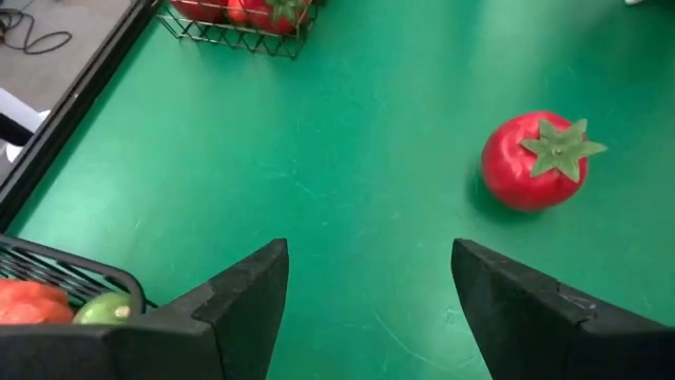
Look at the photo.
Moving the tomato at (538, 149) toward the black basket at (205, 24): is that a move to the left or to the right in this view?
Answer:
left
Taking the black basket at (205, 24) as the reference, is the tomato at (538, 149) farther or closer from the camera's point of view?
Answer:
closer
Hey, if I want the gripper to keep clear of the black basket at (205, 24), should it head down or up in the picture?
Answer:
down
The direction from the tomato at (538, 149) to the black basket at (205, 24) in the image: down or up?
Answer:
up
